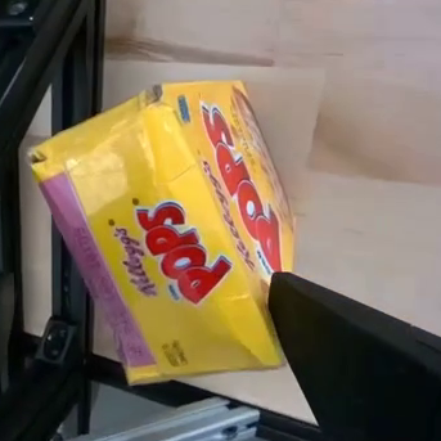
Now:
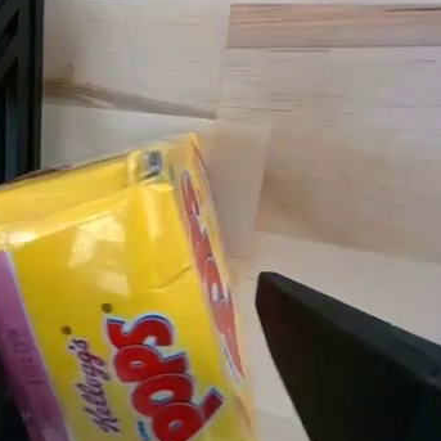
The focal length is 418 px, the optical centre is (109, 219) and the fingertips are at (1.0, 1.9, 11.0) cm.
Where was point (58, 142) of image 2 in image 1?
[118, 94]
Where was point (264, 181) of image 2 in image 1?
[317, 124]
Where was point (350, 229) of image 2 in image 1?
[400, 164]
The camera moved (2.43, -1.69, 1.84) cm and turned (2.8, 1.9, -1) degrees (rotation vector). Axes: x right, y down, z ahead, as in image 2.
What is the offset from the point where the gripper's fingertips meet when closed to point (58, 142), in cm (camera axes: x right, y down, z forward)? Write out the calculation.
Match in image 1: (118, 94)
Lens distortion: small
With the camera's turn undone = (118, 94) rotated by (-2.8, -1.9, 1) degrees = (106, 116)
Parallax in x = 106 - 58 = 48 px
Pixels from centre = 106 - 109 = -3 px
Depth = (focal length * move right - pixels from centre * move ahead) / parallax = (418 * 2.43 - (-3) * 1.84) / 48 = (1015.74 - (-5.52)) / 48 = 1021.26 / 48 = 21.3 cm
Right of the camera = (x - centre x) * depth / focal length = (58 - 109) * 21.3 / 418 = -2.6 cm
Down from the camera = (y - centre y) * depth / focal length = (142 - 219) * 21.3 / 418 = -3.9 cm
From the fingertips = (right, down, depth) - fingertips = (-2.6, -3.9, 21.3) - (1.0, 1.9, 11.0) = (-3.6, -5.8, 10.3) cm
Between the fingers? no
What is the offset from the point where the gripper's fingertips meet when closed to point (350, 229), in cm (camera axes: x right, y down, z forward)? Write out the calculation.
Match in image 1: (400, 164)
Lens distortion: small
With the camera's turn undone = (400, 164) rotated by (-2.8, -1.9, 1) degrees = (379, 190)
Parallax in y = 190 - 229 = -39 px
Pixels from centre = 190 - 219 = -29 px
Depth = (focal length * move down - pixels from centre * move ahead) / parallax = (418 * (-1.69) - (-29) * 1.84) / (-39) = (-706.42 - (-53.36)) / (-39) = -653.06 / (-39) = 16.7 cm
Right of the camera = (x - centre x) * depth / focal length = (350 - 109) * 16.7 / 418 = 9.6 cm
Down from the camera = (y - centre y) * depth / focal length = (229 - 219) * 16.7 / 418 = 0.4 cm
From the fingertips = (right, down, depth) - fingertips = (9.6, 0.4, 16.7) - (1.0, 1.9, 11.0) = (8.6, -1.5, 5.7) cm
Between the fingers? no
